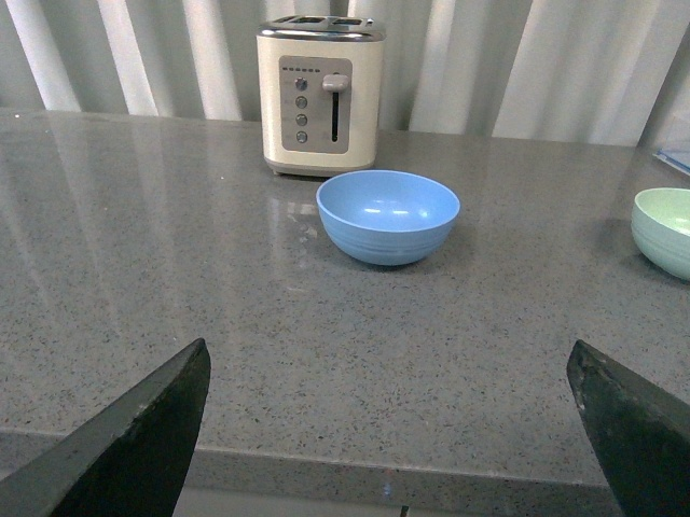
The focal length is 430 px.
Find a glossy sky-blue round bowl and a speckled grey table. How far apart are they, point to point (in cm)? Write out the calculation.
Glossy sky-blue round bowl: pixel (388, 215), depth ≈ 46.6 cm
Speckled grey table: pixel (163, 270), depth ≈ 38.4 cm
Difference in the image plane ≈ 21.8 cm
Depth difference = 46.6 − 38.4 = 8.2 cm
Distance = √(difference in the image plane² + depth difference²) = √(21.8² + 8.2²) = 23.3 cm
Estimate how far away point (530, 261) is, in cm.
42.0
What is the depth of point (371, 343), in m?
0.314
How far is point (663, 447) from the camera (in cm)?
7.4
